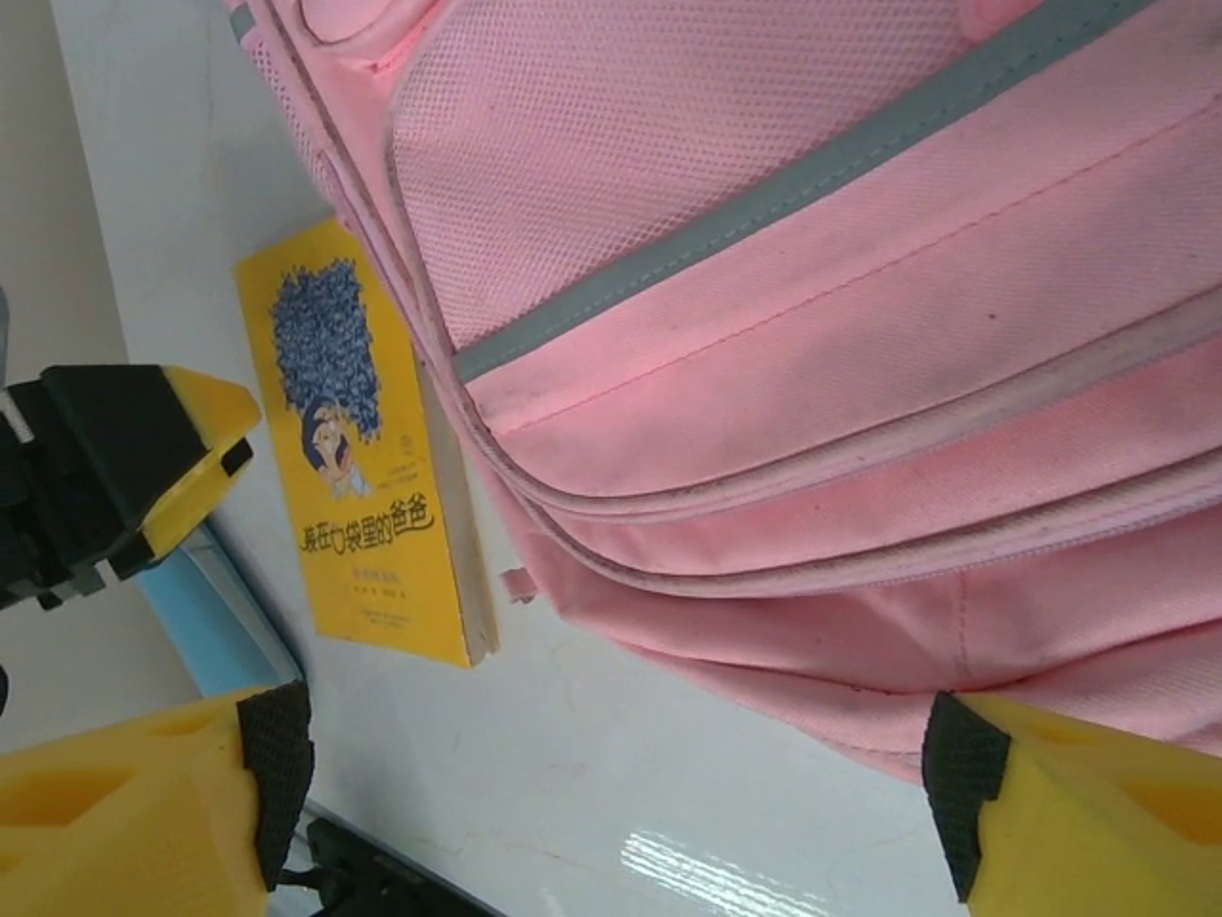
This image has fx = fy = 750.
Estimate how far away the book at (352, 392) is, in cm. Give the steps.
Real span ≈ 20.9 cm
Endpoints: (314, 228), (414, 652)
Span in pixels = √((414 - 314)² + (652 - 228)²) = 436 px
Distance = focal length × real span / span in pixels = 750 × 20.9 / 436 = 36.0 cm
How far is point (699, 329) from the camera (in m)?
0.170
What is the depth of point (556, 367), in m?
0.200
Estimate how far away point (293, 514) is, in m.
0.422
